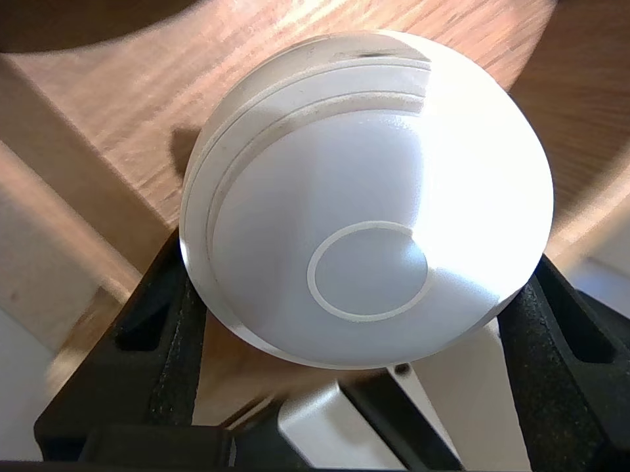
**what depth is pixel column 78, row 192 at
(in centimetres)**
18.7 centimetres.

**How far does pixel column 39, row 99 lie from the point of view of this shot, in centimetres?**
20.9 centimetres.

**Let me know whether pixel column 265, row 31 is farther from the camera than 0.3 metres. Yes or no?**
No.

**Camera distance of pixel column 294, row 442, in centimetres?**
29.4 centimetres.

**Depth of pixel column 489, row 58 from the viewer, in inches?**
9.2 inches.

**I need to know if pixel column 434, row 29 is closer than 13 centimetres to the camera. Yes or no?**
No.

